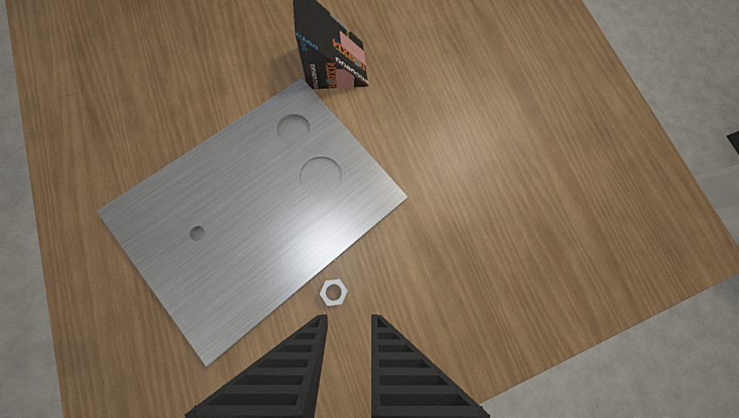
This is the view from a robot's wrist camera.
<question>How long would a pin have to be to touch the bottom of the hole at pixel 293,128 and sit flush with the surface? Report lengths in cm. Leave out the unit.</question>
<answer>0.5</answer>
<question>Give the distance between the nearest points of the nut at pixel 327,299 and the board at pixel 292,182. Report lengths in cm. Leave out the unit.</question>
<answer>0.8</answer>
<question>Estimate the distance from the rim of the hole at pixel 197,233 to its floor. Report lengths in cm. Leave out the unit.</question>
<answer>0.6</answer>
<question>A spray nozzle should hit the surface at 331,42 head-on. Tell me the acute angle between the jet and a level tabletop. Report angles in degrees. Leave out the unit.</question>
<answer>44</answer>
